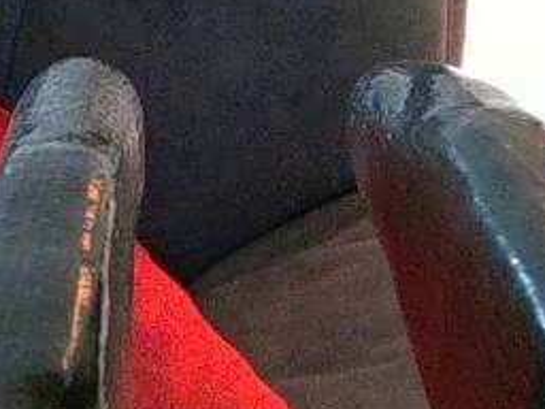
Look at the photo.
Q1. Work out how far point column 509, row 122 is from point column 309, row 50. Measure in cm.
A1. around 46.2 cm

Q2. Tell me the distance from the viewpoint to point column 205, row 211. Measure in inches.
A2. around 21.6 in

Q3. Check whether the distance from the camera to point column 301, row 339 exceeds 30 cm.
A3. yes

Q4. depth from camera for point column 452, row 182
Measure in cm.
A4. around 7.3 cm

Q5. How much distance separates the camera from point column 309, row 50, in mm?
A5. around 530 mm

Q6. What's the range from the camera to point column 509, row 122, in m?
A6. around 0.077 m

